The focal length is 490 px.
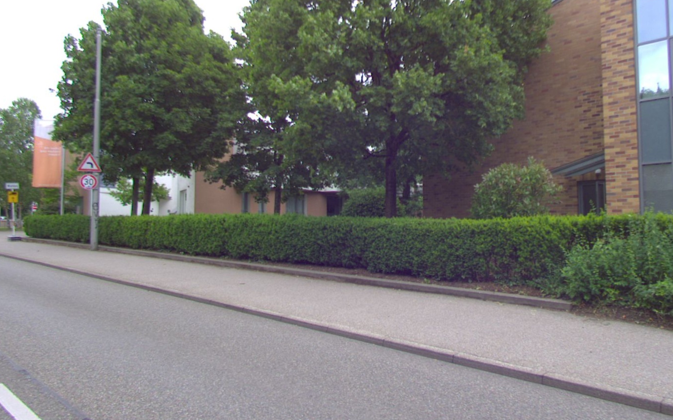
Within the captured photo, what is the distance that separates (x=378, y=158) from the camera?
14.4 meters

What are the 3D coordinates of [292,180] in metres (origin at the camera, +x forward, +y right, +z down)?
(22.22, -1.94, -1.30)

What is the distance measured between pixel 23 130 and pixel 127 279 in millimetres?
41289

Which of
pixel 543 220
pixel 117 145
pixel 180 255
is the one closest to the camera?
pixel 543 220

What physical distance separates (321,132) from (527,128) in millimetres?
7674

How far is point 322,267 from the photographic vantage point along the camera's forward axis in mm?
12291

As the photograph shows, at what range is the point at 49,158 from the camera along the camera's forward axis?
30.9m

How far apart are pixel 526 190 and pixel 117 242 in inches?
651

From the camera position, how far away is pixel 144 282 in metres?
11.4

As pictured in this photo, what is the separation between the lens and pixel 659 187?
11327 millimetres

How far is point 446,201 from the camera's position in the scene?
17.6 m

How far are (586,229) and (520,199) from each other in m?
1.79

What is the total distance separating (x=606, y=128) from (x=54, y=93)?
21.9 m

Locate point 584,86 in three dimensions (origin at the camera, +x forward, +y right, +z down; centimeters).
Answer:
(1417, 744, -359)

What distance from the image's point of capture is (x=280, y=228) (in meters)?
12.9

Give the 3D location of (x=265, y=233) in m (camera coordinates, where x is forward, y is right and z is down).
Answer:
(13.30, -1.87, 0.61)

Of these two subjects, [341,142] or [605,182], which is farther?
[605,182]

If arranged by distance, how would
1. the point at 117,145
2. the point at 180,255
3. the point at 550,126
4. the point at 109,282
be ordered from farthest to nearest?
the point at 117,145, the point at 180,255, the point at 550,126, the point at 109,282

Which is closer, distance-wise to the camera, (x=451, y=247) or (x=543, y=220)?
(x=543, y=220)

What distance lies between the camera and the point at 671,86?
11.1m

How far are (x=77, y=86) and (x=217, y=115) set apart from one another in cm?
583

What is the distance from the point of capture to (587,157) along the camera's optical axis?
46.2 feet

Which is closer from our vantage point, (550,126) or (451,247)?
(451,247)
